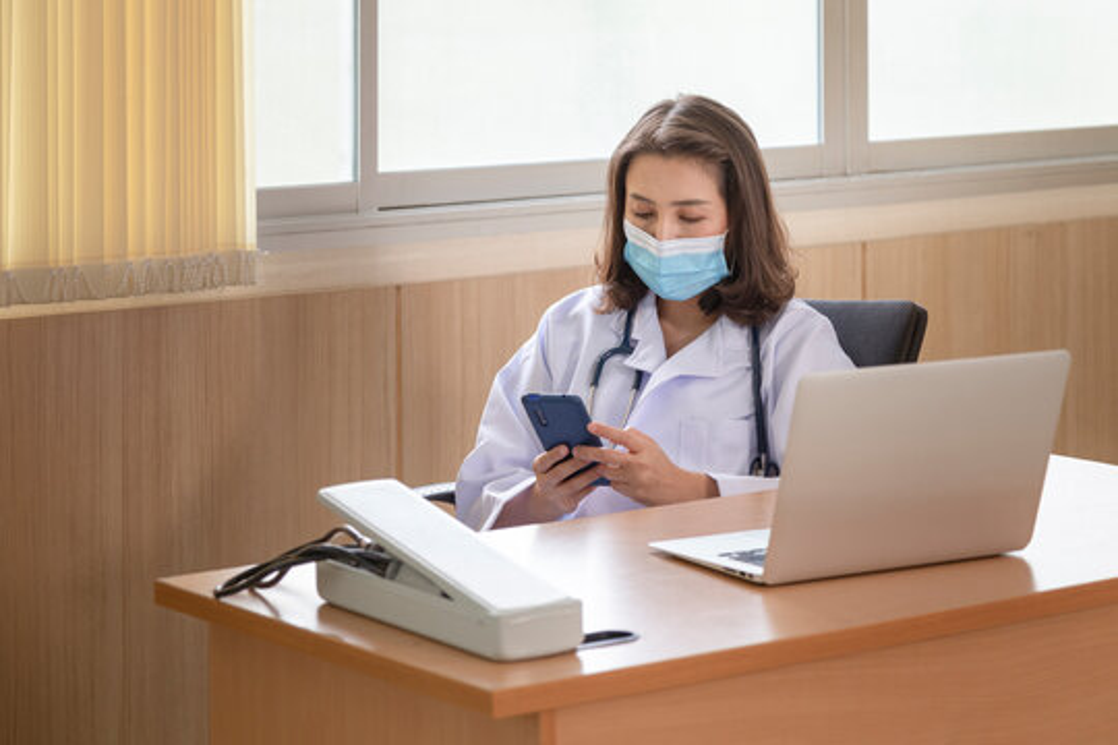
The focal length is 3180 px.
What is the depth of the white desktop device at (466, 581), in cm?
333.3
